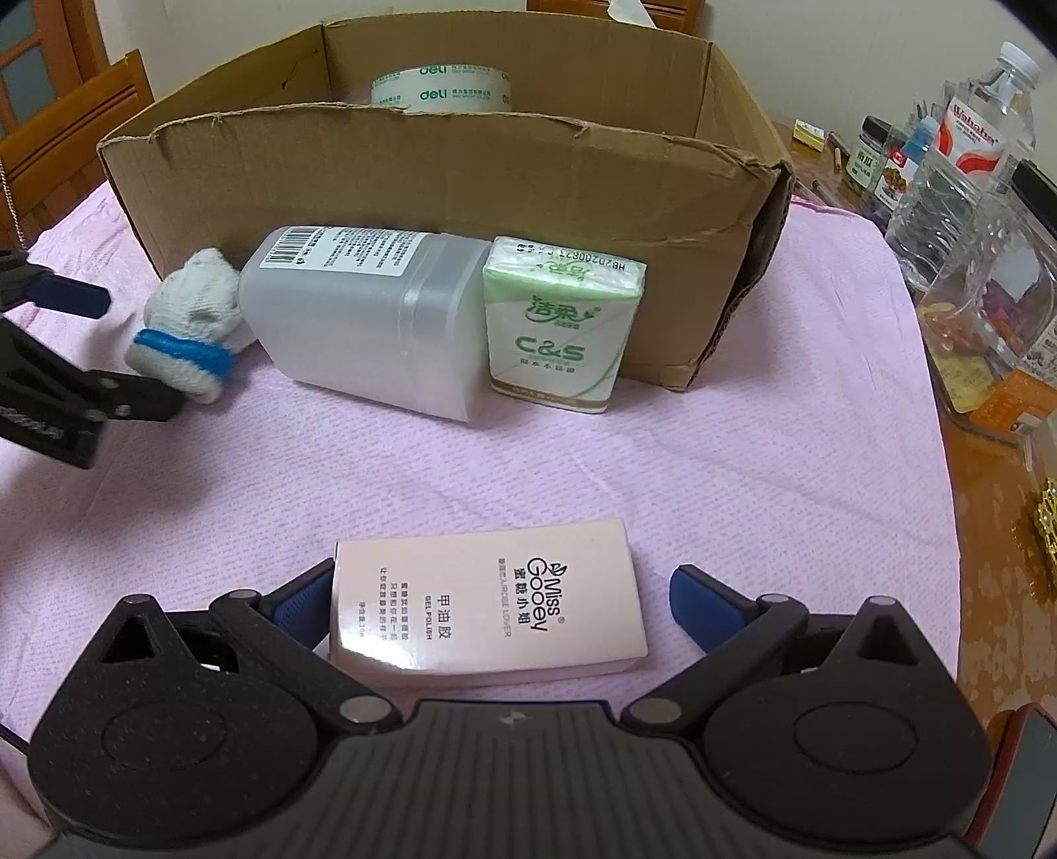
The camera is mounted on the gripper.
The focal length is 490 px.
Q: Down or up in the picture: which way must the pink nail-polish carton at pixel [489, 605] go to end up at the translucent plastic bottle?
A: up
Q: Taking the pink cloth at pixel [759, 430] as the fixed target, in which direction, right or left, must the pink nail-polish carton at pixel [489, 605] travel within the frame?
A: right
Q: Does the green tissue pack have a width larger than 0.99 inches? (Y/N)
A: Y
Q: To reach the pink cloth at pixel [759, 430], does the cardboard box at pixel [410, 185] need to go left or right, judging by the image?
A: right
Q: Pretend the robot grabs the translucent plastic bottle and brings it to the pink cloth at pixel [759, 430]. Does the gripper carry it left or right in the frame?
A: right
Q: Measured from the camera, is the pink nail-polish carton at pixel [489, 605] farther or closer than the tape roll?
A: closer
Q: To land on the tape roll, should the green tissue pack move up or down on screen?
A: up
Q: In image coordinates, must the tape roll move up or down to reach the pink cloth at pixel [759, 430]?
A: down
